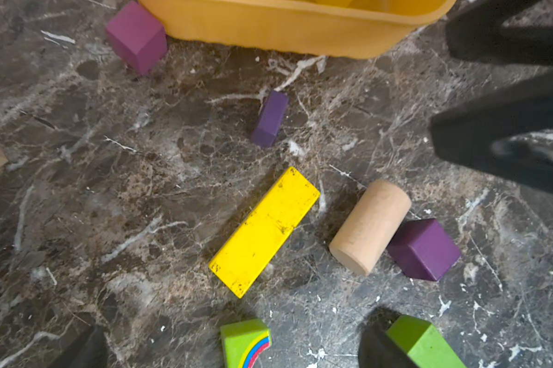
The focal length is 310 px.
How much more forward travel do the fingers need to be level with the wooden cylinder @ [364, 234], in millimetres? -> roughly 104 mm
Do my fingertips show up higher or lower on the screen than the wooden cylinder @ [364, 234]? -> lower
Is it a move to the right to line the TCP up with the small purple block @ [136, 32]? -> no
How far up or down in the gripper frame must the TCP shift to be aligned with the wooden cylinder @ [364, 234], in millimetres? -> down by 45 mm
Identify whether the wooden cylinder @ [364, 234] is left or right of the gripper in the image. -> right
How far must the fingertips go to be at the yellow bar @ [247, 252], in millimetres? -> roughly 116 mm
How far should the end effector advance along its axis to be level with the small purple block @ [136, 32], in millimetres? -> roughly 172 mm
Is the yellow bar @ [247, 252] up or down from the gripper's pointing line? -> down
